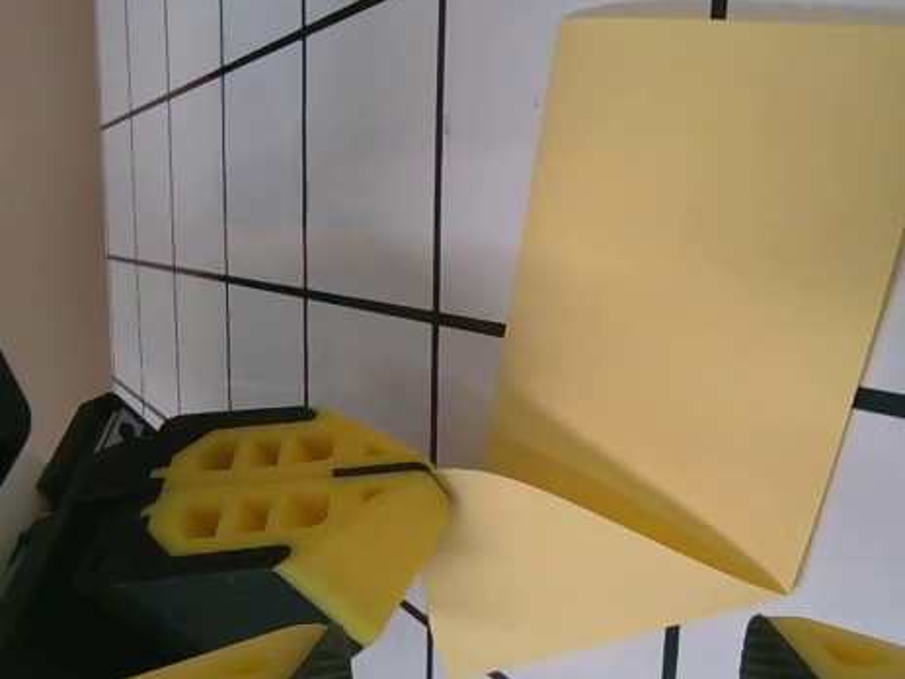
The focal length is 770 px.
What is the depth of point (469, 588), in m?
0.199
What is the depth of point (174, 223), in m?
0.457
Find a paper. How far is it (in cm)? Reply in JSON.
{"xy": [728, 172], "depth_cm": 14.8}
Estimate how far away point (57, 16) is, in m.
0.606
